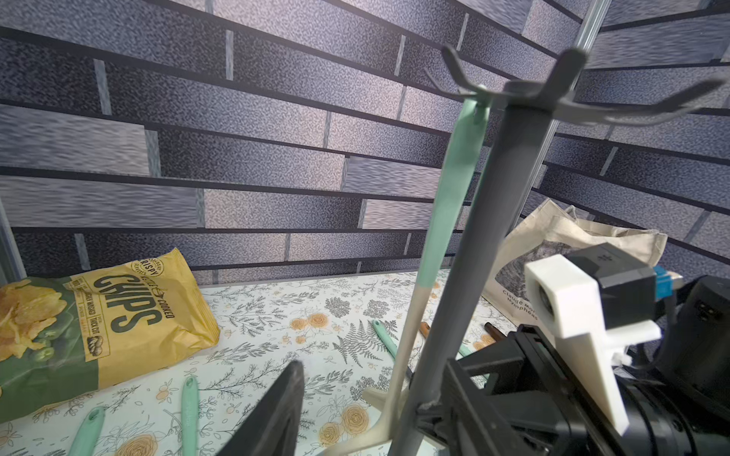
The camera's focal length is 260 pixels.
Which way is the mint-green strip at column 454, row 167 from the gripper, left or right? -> Right
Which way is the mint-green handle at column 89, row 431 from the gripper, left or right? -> Left
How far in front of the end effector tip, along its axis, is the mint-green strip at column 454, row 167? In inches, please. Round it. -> Approx. 3in
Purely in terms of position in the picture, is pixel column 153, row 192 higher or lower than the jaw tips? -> Higher
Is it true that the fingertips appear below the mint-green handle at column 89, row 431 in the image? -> No
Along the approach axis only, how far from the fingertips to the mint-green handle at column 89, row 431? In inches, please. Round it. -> Approx. 4in
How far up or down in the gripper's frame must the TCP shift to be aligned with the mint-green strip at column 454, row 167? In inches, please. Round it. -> 2in up
